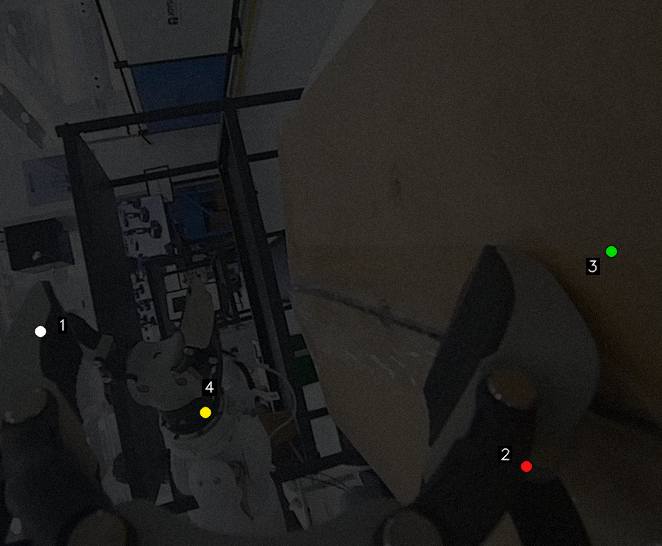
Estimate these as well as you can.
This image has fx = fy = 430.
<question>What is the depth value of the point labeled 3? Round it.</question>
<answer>9 cm.</answer>
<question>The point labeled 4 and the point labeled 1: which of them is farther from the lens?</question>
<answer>The point labeled 4.</answer>
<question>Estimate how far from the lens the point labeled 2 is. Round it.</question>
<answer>7 cm.</answer>
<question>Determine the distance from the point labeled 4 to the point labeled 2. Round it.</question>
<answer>39 cm.</answer>
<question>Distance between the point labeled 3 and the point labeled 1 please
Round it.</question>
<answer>12 cm.</answer>
